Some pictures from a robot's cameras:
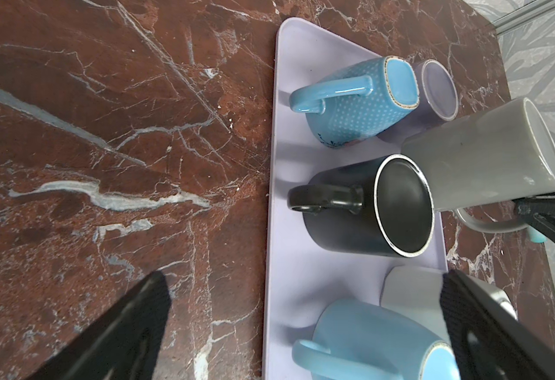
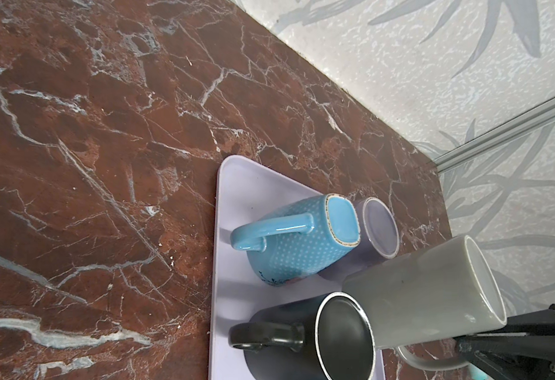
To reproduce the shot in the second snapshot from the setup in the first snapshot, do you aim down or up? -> up
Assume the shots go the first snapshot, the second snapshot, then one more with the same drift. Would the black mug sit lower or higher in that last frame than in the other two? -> lower
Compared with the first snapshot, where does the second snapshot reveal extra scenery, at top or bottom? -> top
